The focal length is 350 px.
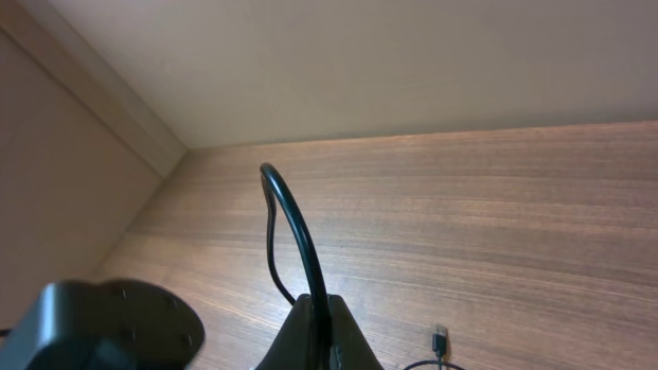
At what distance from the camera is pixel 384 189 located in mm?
562

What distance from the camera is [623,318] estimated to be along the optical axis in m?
0.329

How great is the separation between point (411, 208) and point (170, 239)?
1.697ft

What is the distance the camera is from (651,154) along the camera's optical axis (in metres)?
0.417

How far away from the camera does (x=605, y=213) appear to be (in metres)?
0.395

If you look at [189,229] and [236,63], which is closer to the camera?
[236,63]

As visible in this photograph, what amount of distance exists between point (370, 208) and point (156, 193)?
62.0 cm

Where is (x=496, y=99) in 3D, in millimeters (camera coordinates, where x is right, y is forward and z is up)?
(249, 514, 128)

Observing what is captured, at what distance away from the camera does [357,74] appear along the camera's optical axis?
565 mm

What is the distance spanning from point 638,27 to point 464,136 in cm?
23.5

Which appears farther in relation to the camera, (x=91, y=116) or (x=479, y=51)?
(x=91, y=116)

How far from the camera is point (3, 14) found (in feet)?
2.117

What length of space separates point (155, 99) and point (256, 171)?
0.340 m

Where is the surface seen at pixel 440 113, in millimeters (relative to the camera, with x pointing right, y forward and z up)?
(184, 572, 118)

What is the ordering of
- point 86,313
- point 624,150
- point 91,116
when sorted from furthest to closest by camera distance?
1. point 91,116
2. point 624,150
3. point 86,313

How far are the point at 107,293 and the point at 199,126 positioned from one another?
772mm

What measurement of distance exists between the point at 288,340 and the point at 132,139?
93.3cm

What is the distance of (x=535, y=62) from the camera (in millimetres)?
449

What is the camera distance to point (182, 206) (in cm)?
79.3

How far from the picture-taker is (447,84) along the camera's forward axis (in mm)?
522

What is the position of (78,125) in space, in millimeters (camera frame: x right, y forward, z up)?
(-560, 750, 133)

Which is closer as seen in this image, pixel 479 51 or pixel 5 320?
pixel 479 51

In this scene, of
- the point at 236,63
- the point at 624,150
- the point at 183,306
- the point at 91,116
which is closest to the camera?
the point at 183,306
